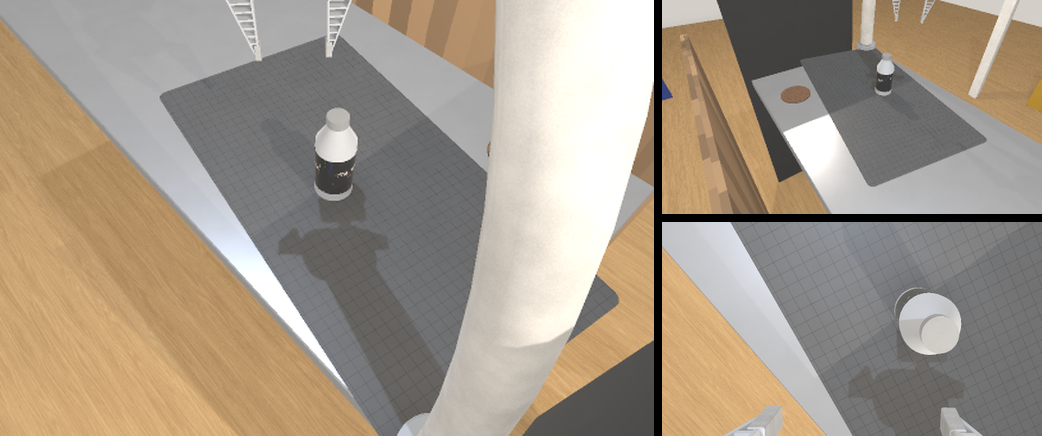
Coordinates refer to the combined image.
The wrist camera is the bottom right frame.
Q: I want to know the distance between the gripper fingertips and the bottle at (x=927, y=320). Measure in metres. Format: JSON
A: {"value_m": 0.114}
